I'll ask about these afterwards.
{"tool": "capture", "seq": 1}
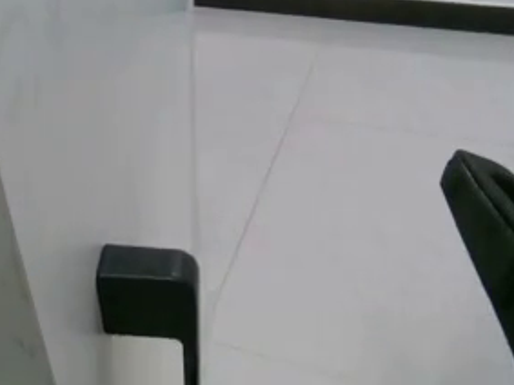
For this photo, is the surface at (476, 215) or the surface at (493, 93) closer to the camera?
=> The surface at (476, 215)
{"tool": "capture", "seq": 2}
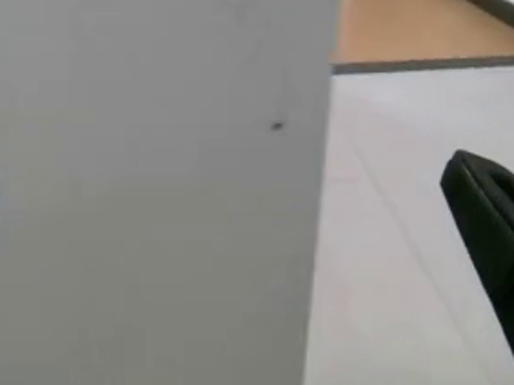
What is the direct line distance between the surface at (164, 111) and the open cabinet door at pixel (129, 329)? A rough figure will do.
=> 0.2 m
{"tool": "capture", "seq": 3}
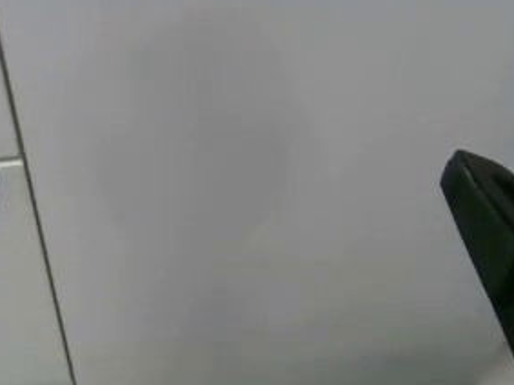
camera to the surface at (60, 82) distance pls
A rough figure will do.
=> 0.3 m
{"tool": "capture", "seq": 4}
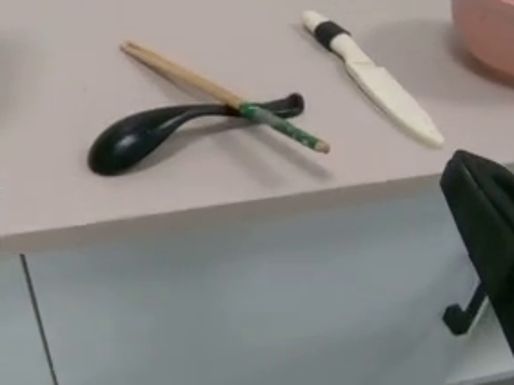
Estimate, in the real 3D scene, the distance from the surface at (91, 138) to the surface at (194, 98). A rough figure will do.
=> 0.1 m
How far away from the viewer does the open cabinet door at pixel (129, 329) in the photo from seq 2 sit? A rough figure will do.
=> 0.4 m
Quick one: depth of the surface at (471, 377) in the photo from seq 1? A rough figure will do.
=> 0.8 m
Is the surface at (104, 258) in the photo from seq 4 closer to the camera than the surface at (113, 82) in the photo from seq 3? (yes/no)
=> No
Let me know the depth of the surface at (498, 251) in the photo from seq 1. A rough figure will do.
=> 0.1 m
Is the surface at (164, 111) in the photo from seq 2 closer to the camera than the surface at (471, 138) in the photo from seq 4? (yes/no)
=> Yes
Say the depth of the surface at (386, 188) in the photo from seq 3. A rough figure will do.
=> 0.4 m
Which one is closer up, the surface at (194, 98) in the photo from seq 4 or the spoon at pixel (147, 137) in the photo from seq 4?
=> The spoon at pixel (147, 137) in the photo from seq 4
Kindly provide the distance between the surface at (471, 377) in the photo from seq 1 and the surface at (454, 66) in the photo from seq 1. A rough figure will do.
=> 0.9 m
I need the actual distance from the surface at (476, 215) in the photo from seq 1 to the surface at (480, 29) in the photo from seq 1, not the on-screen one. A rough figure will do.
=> 1.6 m
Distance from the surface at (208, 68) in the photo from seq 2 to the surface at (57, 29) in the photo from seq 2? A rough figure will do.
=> 0.1 m
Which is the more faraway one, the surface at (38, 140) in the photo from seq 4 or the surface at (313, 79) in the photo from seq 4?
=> The surface at (313, 79) in the photo from seq 4
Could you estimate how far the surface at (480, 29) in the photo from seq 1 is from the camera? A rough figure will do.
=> 1.6 m
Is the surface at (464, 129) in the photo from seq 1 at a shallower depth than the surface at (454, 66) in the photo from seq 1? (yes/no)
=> Yes
